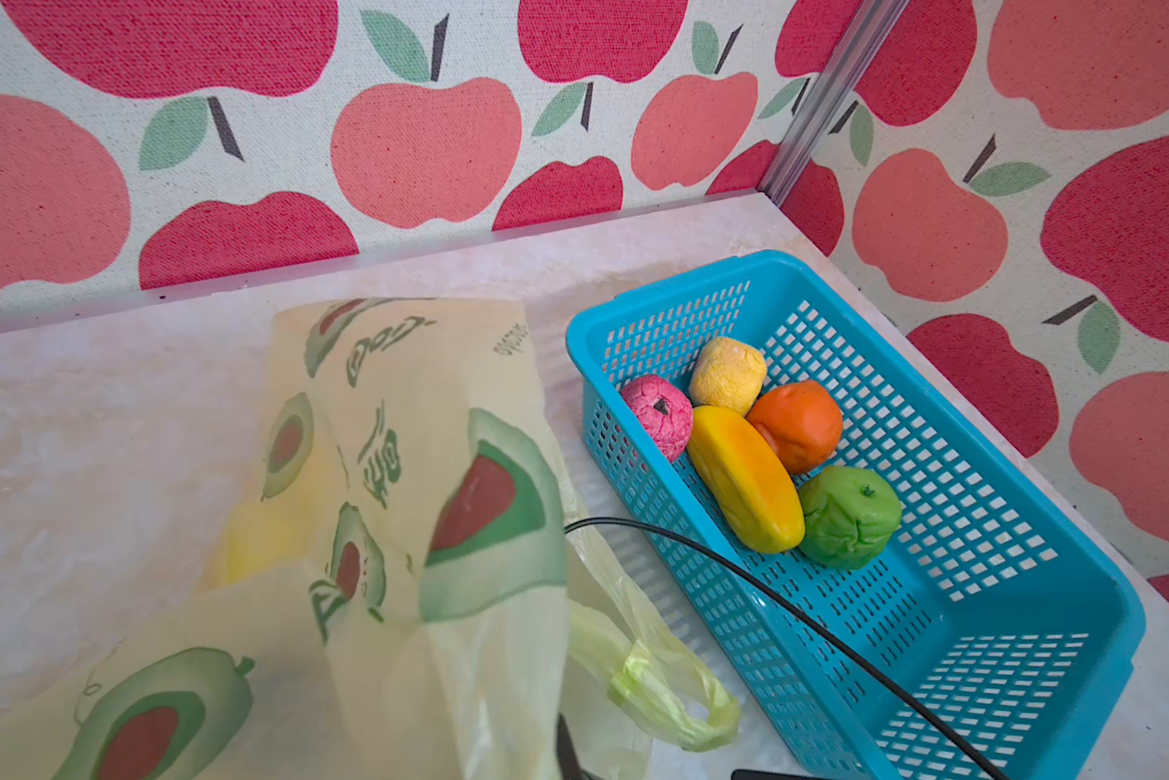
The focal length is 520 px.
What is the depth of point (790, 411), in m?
0.43
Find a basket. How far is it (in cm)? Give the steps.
Location: (672, 297)
Edges: (790, 599), (938, 391)
Size in pixels = sqrt((938 - 790)^2 + (599 - 391)^2) = 255 px
Physical size: about 19.0 cm
Distance from the camera = focal length * physical size / size in pixels = 520 * 19.0 / 255 = 38.7 cm
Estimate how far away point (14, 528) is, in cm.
31.4
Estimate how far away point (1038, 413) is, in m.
0.59
